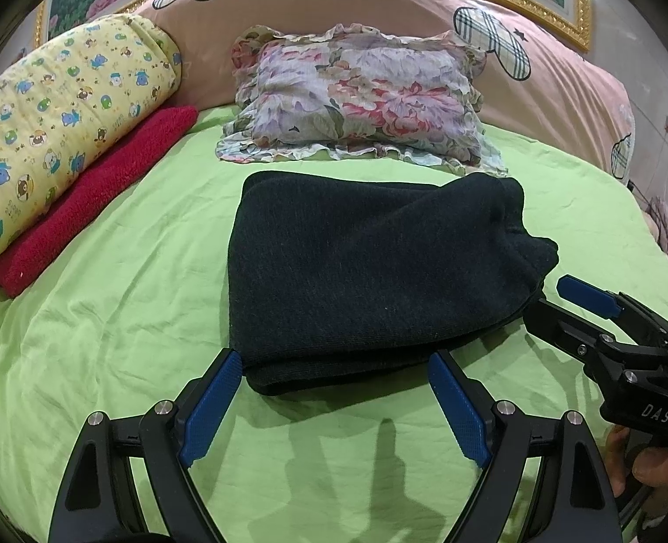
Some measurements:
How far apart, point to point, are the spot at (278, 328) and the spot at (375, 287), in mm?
56 millimeters

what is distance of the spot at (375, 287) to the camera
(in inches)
5.6 inches

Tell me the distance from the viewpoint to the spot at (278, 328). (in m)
0.115 meters

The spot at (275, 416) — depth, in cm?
13.6 centimeters

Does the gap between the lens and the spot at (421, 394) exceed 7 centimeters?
Yep

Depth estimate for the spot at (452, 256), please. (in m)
0.155 meters

